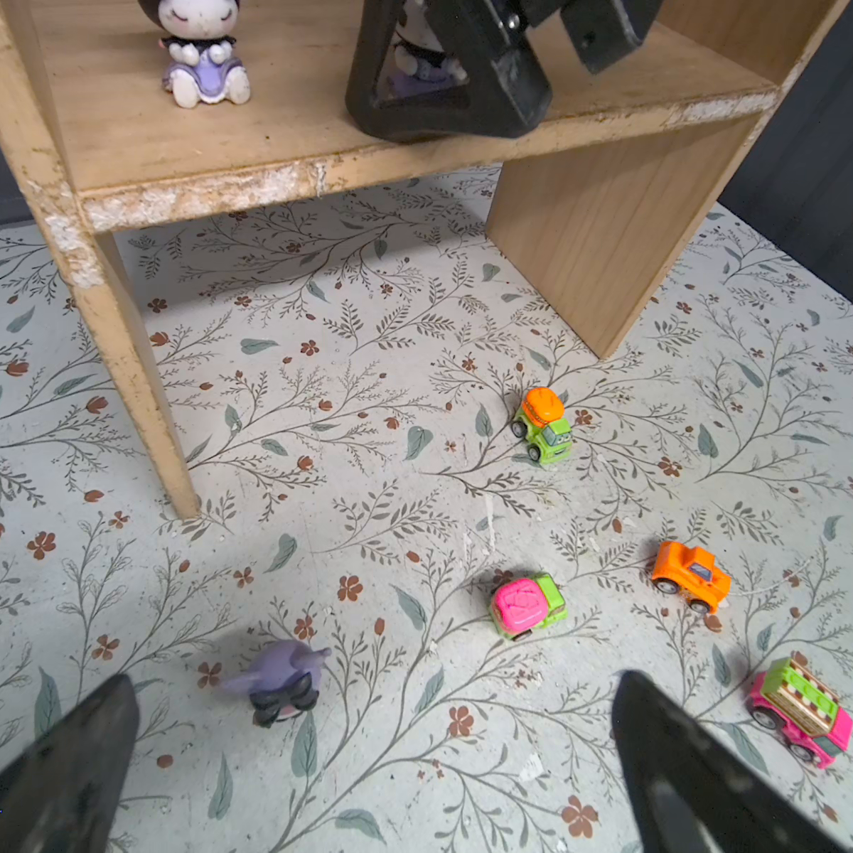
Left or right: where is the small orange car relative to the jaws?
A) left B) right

B

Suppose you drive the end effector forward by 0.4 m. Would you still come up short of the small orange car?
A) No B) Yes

A

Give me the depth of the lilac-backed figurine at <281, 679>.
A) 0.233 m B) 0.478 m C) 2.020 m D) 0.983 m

A

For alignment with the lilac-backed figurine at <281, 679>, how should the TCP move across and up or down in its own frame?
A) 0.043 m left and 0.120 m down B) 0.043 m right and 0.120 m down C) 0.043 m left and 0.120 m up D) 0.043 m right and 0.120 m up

A

